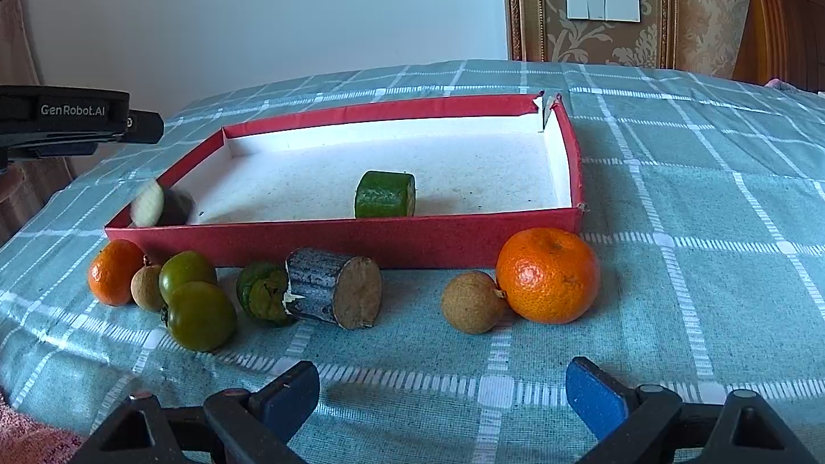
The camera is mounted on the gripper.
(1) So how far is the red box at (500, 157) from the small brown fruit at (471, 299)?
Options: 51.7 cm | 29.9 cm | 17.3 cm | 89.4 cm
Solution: 17.3 cm
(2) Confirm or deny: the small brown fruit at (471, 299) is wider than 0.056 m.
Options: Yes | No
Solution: No
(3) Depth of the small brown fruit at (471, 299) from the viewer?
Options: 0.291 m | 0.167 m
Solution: 0.167 m
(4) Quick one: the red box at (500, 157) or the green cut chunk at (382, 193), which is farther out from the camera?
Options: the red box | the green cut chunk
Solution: the red box
